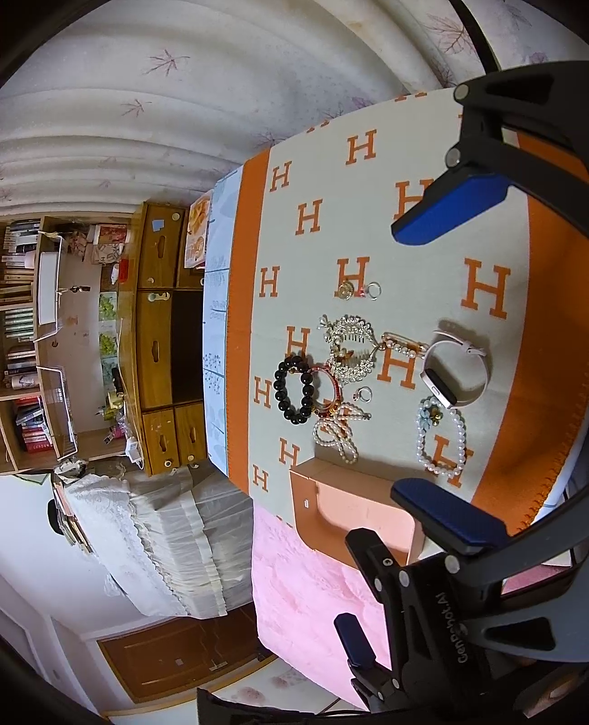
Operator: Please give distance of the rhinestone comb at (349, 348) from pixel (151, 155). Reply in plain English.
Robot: ~75.2 cm
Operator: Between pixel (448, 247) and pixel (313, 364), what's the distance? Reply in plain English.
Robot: Estimated: 21.7 cm.
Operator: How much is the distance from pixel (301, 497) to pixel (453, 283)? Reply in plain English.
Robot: Around 32.7 cm, point to point.
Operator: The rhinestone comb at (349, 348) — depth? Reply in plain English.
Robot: About 31.7 cm from the camera.
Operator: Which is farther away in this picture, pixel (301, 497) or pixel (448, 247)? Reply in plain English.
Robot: Pixel (301, 497) is farther.
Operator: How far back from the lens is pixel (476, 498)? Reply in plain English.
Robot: That's 22.3 cm.
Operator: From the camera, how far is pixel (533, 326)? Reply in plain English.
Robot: Roughly 17.9 cm from the viewpoint.
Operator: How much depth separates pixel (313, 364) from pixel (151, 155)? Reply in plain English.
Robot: Looks like 14.5 cm.
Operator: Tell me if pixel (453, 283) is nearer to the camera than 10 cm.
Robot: Nope
